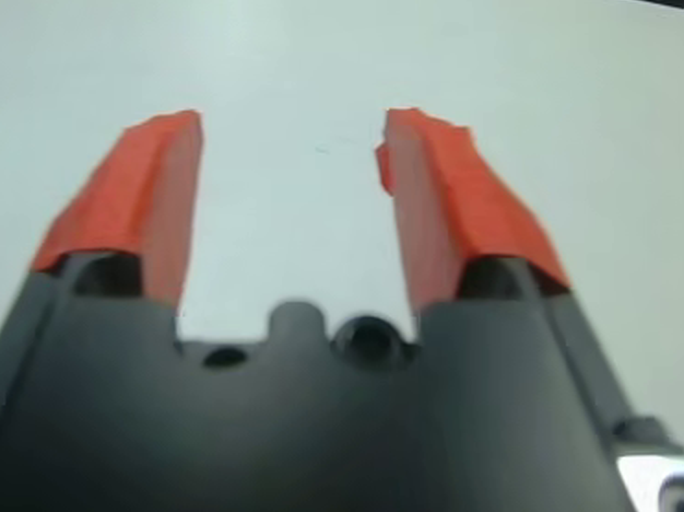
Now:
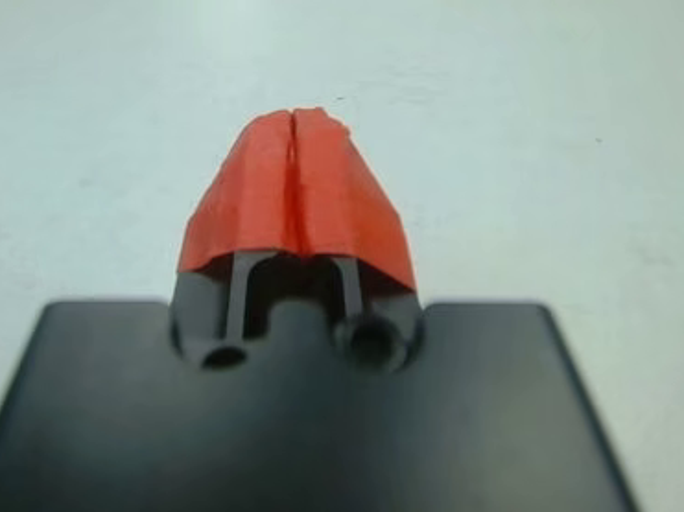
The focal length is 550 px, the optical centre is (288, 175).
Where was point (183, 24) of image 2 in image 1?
[177, 50]
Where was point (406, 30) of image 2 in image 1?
[387, 87]
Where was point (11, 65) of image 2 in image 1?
[4, 67]
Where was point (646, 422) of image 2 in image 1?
hidden
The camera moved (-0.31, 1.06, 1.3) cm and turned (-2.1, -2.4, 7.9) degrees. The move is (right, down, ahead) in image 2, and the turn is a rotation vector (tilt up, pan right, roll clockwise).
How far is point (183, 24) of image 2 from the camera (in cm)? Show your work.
Same point in image 1: (177, 50)
Lens distortion: small
Corrected for the turn = (177, 50) rotated by (2.1, 2.4, -7.9) degrees = (182, 45)
Shift in y = 45 − 24 = 21 px
Pixels from centre = 45 − 175 = -130 px
Depth = (focal length × move down − pixels from centre × move ahead) / shift = (550 × 1.06 − (-130) × 1.3) / 21 = (583 − (-169)) / 21 = 752 / 21 = 35.8 cm
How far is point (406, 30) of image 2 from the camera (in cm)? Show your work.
Same point in image 1: (387, 87)
Lens distortion: small
Corrected for the turn = (387, 87) rotated by (2.1, 2.4, -7.9) degrees = (397, 51)
Shift in y = 51 − 30 = 21 px
Pixels from centre = 51 − 175 = -124 px
Depth = (focal length × move down − pixels from centre × move ahead) / shift = (550 × 1.06 − (-124) × 1.3) / 21 = (583 − (-161.2)) / 21 = 744.2 / 21 = 35.4 cm
